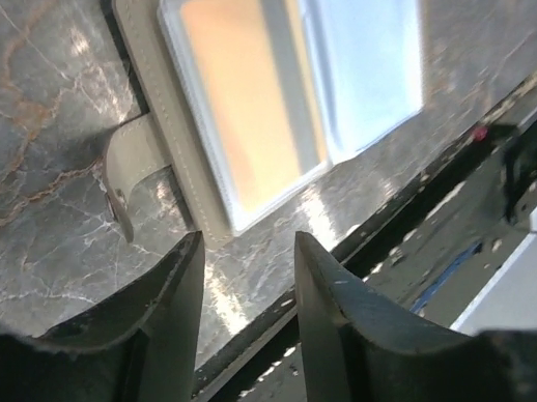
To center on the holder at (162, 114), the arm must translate left.
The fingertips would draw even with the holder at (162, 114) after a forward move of 4.5 centimeters.
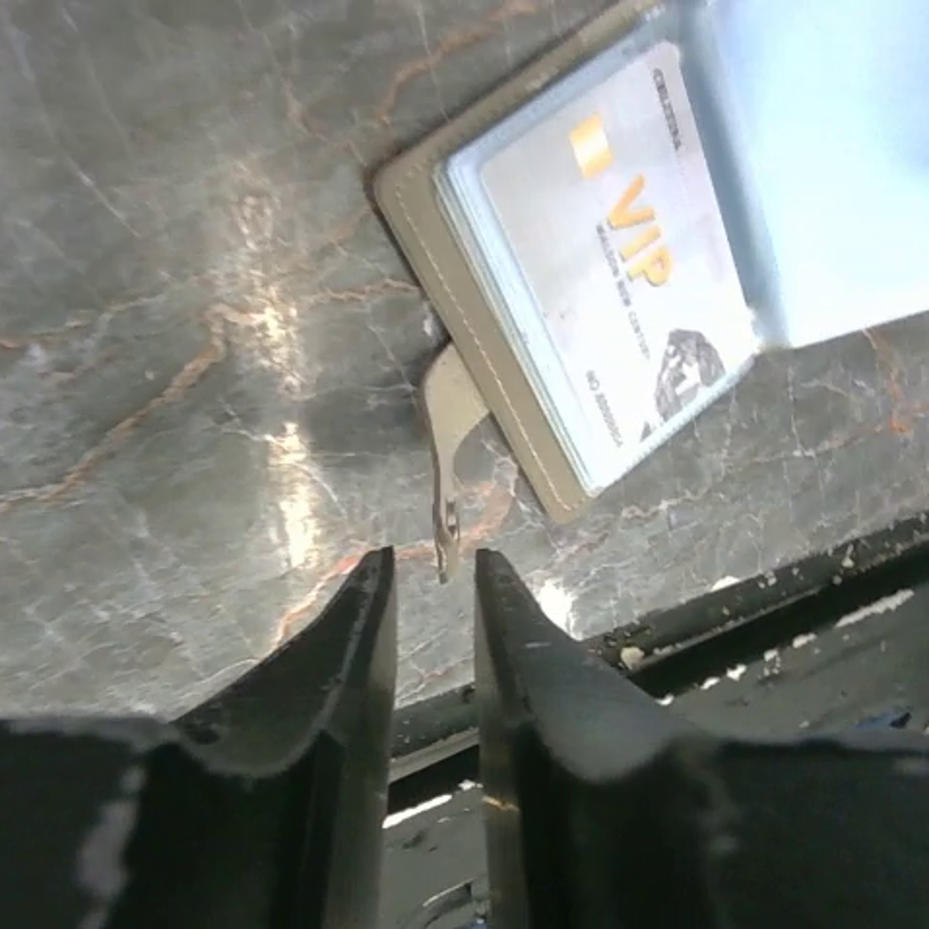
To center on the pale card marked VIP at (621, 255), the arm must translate right.
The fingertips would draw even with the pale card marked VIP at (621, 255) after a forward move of 8.3 centimeters.
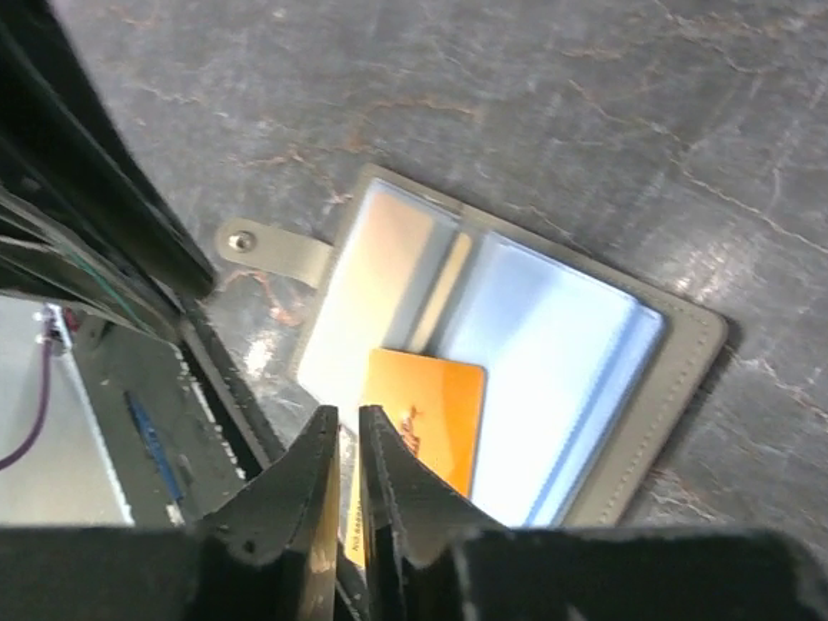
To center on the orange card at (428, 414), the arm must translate right.
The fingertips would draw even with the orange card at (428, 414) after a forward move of 4.1 centimeters.
